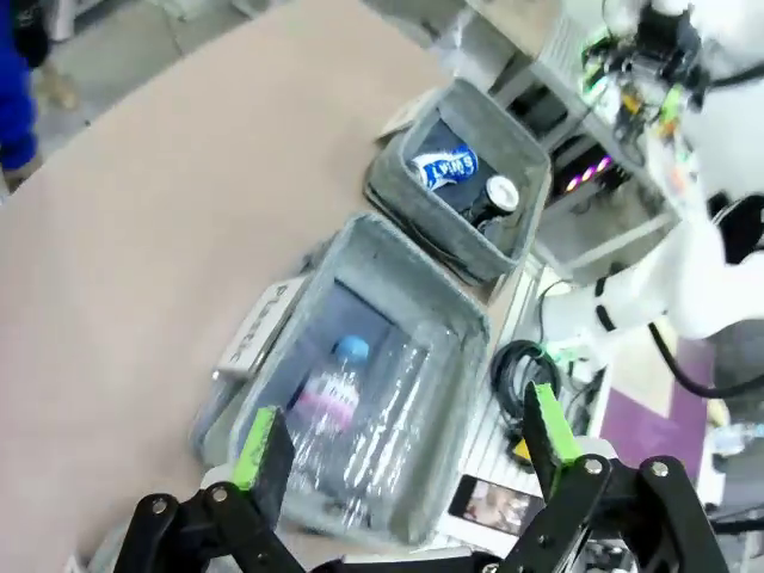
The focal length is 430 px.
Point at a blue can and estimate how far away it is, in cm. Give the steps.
Location: (442, 167)
Opposite edges: (441, 152), (451, 183)
Size in the image = √((451 - 441)² + (183 - 152)²) = 33 px
Actual size ≈ 4.7 cm
Distance = focal length · actual size / size in the image = 430 · 4.7 / 33 = 61.2 cm
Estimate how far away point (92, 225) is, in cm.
37.8
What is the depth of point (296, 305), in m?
0.36
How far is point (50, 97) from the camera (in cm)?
111.7
